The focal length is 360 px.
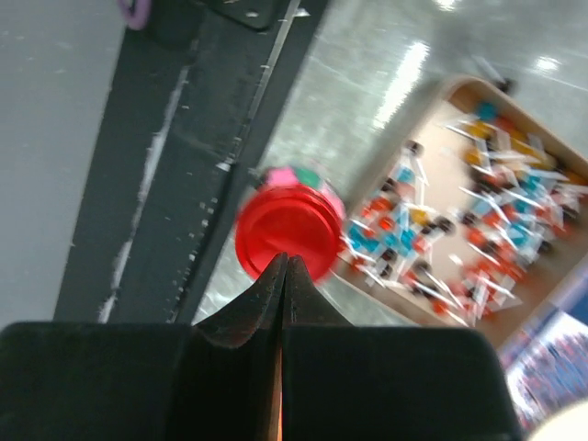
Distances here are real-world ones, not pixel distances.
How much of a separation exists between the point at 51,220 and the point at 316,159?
26.1 cm

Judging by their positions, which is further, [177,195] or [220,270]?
[220,270]

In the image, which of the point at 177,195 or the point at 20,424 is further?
the point at 177,195

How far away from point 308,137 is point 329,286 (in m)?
0.147

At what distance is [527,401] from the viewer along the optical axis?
0.392 metres

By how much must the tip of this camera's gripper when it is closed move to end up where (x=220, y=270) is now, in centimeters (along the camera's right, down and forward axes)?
(-7.4, 3.3, 20.9)

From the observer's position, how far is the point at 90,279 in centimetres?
35.9

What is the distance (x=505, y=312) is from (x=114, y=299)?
0.383m

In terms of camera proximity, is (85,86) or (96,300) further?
(96,300)

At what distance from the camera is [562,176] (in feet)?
1.005

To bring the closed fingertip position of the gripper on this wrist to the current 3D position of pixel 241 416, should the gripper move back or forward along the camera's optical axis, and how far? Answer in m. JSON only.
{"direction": "back", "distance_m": 0.092}

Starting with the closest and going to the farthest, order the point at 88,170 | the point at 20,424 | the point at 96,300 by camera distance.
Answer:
the point at 20,424
the point at 88,170
the point at 96,300

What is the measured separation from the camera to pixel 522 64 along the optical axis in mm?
299

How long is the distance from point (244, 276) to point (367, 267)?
121 mm

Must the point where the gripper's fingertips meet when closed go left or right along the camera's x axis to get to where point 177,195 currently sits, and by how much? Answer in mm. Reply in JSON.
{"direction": "left", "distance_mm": 109}

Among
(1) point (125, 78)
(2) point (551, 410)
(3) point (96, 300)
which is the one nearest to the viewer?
(1) point (125, 78)

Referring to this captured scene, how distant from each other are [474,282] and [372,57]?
0.228m

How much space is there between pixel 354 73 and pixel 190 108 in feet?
0.472

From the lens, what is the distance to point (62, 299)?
36.7 centimetres

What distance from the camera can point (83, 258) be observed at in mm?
352

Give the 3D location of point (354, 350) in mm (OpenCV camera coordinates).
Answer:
(5, 12, 32)

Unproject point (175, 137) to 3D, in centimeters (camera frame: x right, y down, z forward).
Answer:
(-11.2, -7.3, 31.9)

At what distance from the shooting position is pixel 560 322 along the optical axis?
363mm

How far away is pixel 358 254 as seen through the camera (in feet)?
1.107

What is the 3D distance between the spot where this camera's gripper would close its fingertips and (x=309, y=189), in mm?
69

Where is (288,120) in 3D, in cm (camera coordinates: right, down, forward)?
(-1.1, -8.6, 31.6)

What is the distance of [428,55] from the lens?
0.298 metres
